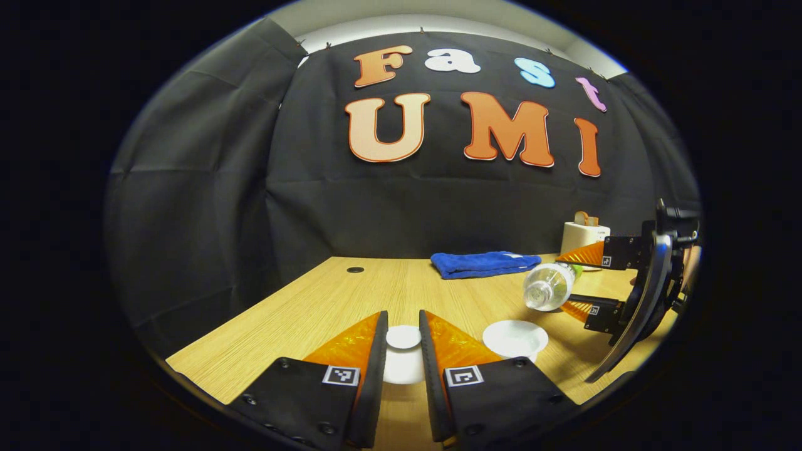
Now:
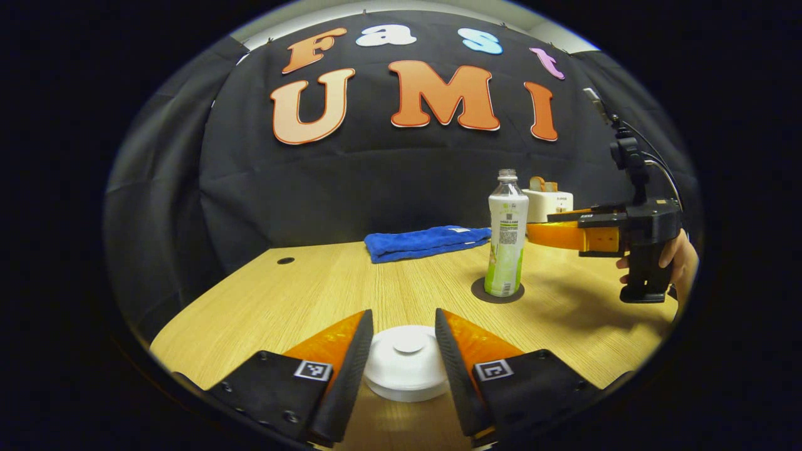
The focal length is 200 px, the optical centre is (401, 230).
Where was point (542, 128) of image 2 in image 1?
[588, 164]
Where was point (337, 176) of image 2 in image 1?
[411, 197]
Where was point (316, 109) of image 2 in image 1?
[394, 130]
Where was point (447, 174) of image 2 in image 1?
[508, 204]
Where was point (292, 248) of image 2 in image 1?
[357, 258]
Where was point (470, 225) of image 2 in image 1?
[522, 252]
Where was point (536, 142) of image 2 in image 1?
[582, 178]
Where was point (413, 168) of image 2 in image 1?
[480, 196]
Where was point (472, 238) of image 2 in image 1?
[525, 264]
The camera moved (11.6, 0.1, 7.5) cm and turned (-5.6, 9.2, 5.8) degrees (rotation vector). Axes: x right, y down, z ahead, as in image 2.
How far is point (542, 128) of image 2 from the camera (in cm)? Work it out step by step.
Match in image 1: (588, 164)
Lens distortion: too large to triangulate
Depth ≈ 52.8 cm
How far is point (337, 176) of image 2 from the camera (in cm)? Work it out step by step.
Match in image 1: (411, 197)
Lens distortion: too large to triangulate
Depth ≈ 60.9 cm
